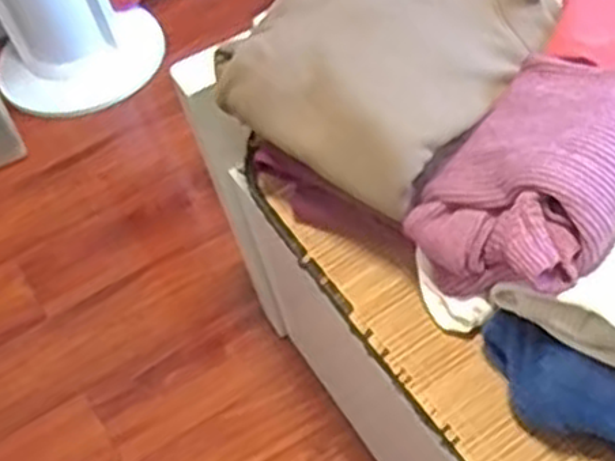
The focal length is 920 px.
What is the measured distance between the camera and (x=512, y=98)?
79.2 cm

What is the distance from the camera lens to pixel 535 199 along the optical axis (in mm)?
663

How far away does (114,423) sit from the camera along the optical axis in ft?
4.30

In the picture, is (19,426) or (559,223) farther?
(19,426)

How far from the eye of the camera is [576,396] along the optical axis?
0.68m

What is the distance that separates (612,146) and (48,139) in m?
1.19

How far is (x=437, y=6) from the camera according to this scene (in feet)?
2.77

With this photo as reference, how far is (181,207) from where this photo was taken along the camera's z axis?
1.51 meters

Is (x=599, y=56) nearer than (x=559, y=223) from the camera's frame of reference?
No

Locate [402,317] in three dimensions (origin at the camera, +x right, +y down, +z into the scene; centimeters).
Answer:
(8.6, 7.9, 83.1)

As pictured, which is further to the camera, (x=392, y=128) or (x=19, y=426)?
(x=19, y=426)

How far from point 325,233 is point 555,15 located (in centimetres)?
30.3

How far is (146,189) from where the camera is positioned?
61.04 inches

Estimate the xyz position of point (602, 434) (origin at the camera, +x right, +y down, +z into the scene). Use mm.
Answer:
(222, 154, 668)

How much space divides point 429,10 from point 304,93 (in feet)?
0.47

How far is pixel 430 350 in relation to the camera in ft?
2.64

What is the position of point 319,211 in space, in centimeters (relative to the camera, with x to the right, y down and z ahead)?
(1.3, -1.8, 90.9)

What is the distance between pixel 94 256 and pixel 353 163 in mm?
799

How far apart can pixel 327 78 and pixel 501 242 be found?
20.4cm

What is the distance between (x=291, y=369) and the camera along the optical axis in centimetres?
128.4

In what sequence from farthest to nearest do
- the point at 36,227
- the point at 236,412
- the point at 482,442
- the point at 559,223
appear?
the point at 36,227, the point at 236,412, the point at 482,442, the point at 559,223

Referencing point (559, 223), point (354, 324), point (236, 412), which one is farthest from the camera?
point (236, 412)

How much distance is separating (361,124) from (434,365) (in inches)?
8.53
